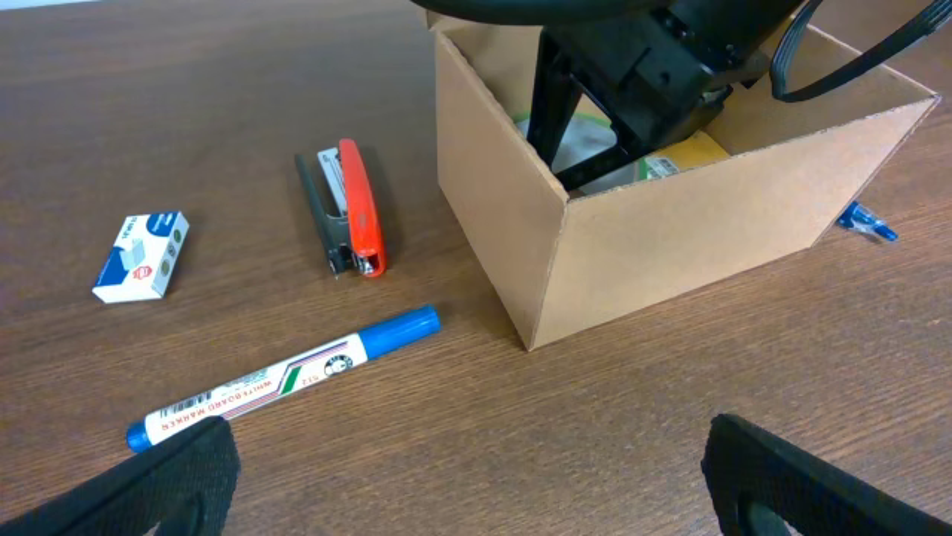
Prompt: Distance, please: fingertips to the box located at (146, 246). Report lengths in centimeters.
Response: 24.2 cm

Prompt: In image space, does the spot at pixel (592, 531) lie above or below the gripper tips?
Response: Below

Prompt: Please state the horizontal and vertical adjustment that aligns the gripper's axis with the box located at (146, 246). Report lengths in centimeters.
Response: Left by 17.6 cm, then down by 2.9 cm

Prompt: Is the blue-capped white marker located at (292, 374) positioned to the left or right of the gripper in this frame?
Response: Left

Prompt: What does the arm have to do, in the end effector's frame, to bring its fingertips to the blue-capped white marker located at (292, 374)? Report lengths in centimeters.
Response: Left by 8.2 cm, then down by 6.4 cm, then forward by 10.1 cm

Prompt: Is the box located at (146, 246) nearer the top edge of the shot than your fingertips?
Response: Yep

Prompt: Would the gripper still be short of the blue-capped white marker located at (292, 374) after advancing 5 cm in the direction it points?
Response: Yep

